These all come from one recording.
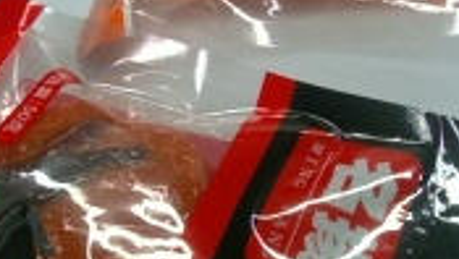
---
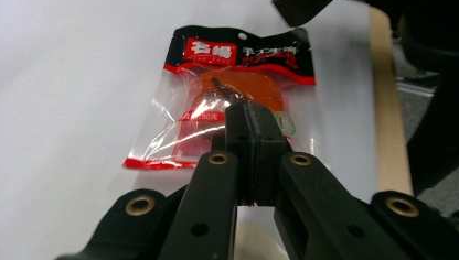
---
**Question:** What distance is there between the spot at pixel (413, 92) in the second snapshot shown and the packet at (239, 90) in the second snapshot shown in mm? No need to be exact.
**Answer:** Just about 951 mm.

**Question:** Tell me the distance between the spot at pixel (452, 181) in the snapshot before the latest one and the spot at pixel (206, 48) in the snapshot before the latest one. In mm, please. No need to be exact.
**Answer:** Roughly 84 mm.

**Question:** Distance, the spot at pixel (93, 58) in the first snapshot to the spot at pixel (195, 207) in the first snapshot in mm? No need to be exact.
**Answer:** Around 72 mm.

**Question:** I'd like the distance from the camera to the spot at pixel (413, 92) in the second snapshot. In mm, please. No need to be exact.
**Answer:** It's 842 mm away.

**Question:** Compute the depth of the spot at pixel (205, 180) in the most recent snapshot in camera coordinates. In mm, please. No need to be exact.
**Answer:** That's 66 mm.

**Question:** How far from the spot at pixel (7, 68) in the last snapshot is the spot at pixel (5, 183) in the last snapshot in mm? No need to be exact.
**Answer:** Straight line: 110 mm.

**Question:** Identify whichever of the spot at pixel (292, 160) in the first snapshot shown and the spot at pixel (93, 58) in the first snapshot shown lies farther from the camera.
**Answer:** The spot at pixel (93, 58) in the first snapshot shown lies farther out.

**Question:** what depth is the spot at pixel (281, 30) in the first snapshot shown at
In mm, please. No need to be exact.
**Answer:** The spot at pixel (281, 30) in the first snapshot shown sits about 181 mm away.

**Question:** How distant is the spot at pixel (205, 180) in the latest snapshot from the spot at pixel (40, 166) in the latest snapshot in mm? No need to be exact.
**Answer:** The distance is about 137 mm.

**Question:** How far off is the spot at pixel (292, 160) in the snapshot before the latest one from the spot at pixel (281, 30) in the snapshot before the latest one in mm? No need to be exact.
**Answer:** I get 58 mm.

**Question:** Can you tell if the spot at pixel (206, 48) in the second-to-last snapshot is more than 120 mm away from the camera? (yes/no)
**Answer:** yes

